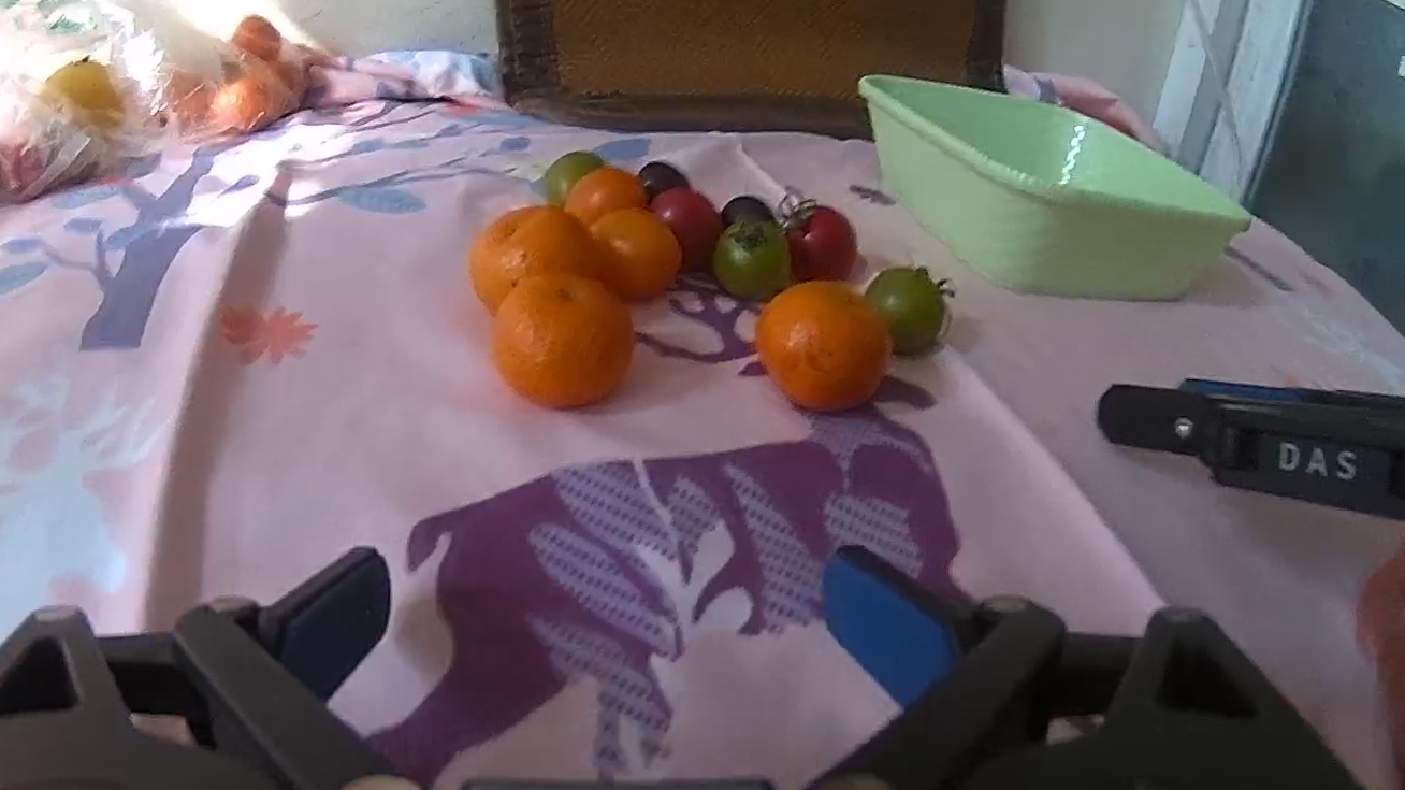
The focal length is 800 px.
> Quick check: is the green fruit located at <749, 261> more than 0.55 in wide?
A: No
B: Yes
B: Yes
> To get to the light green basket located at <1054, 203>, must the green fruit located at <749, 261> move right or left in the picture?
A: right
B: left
A: right
